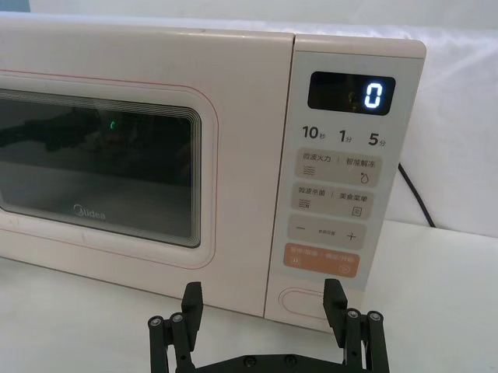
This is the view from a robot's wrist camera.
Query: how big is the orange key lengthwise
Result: 2.3 inches
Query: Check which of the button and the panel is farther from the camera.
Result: the button
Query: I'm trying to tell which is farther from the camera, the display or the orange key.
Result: the orange key
